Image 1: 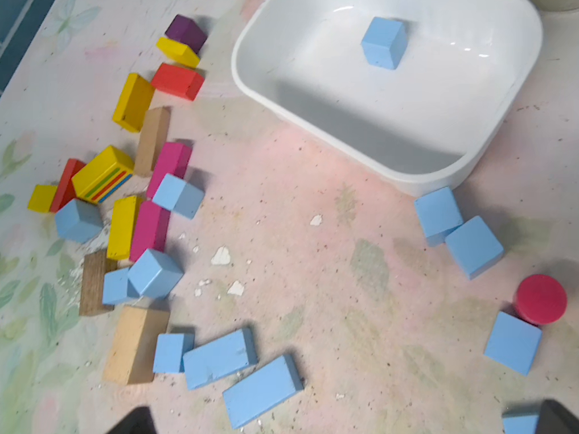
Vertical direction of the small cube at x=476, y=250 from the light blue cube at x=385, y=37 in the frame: down
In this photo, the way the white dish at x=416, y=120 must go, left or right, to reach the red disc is right.
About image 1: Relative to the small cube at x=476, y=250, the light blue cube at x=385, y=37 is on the left in the image.
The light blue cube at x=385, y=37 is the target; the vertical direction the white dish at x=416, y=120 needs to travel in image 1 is up.
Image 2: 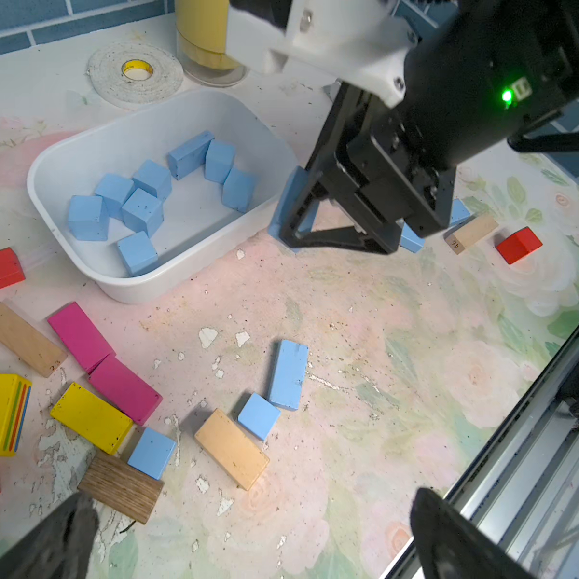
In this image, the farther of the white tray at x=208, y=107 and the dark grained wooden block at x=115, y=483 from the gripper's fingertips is the white tray.
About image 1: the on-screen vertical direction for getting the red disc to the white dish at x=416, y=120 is up
